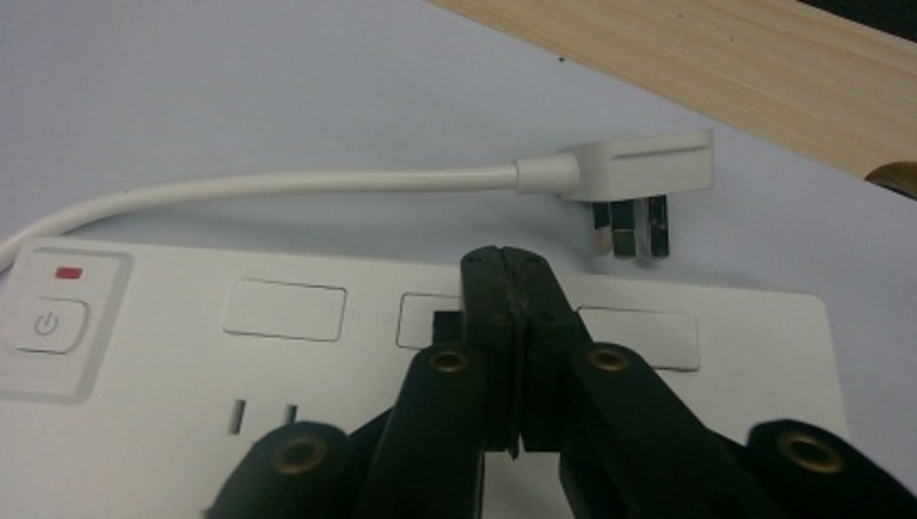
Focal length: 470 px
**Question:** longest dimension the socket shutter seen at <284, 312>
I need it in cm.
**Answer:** 3.0

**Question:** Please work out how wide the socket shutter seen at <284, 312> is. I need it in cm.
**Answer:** 1.4

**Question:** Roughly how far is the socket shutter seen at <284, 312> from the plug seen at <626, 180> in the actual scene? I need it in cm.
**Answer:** 9.4

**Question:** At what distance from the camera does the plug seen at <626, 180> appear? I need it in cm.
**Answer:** 12.1

